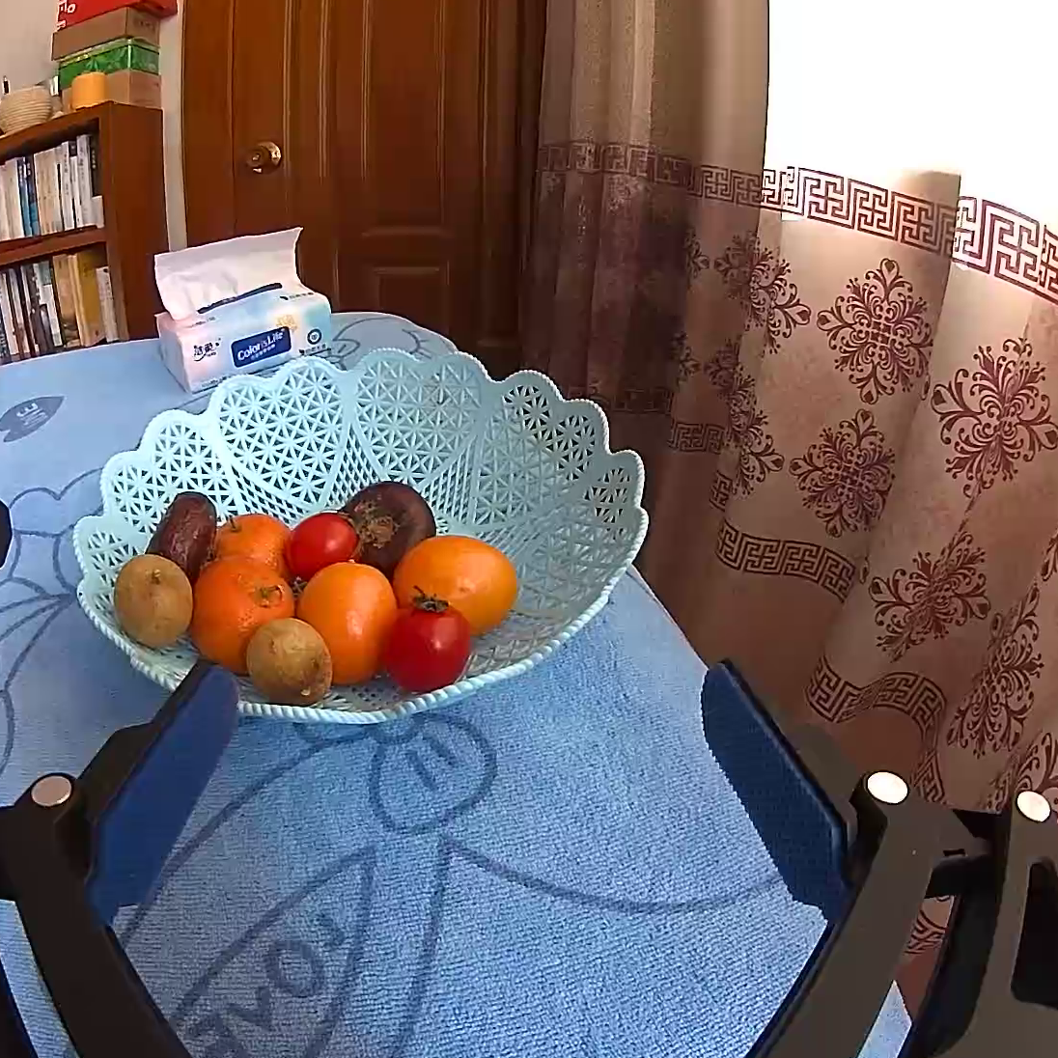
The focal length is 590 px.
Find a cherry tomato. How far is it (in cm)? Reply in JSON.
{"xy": [322, 541], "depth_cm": 20.6}
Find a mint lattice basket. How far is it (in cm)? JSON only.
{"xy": [515, 466], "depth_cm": 27.5}
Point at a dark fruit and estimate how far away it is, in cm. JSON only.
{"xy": [392, 518], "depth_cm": 23.2}
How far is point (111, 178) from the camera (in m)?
0.877
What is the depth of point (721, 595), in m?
0.658
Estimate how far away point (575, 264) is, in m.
0.862
